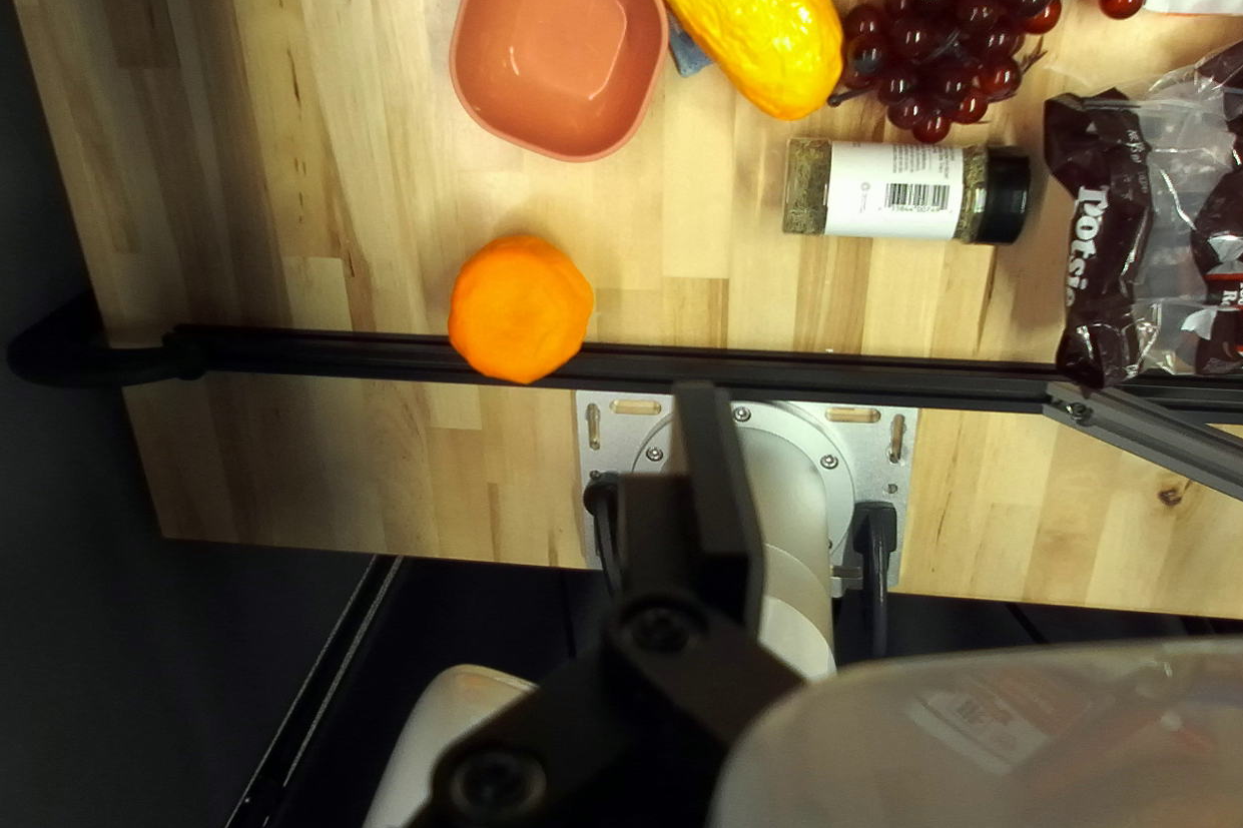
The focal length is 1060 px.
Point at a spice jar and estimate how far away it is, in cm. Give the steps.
Location: (869, 190)
Edges: (786, 185), (1029, 198)
Size in pixels = sqrt((1029 - 786)^2 + (198 - 185)^2) = 243 px
Real size ≈ 10.6 cm
Depth = focal length * real size / size in pixels = 1060 * 10.6 / 243 = 46.2 cm
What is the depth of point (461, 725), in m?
0.35
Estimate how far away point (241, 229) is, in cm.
58.6
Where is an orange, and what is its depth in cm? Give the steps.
Location: (523, 291)
Edges: (462, 355), (572, 264)
Size in pixels = sqrt((572 - 462)^2 + (355 - 264)^2) = 143 px
Real size ≈ 7.1 cm
Depth = focal length * real size / size in pixels = 1060 * 7.1 / 143 = 52.6 cm
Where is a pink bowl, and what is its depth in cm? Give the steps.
Location: (563, 13)
Edges: (459, 13), (656, 79)
Size in pixels = sqrt((656 - 459)^2 + (79 - 13)^2) = 208 px
Real size ≈ 9.6 cm
Depth = focal length * real size / size in pixels = 1060 * 9.6 / 208 = 48.9 cm
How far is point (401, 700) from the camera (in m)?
0.97
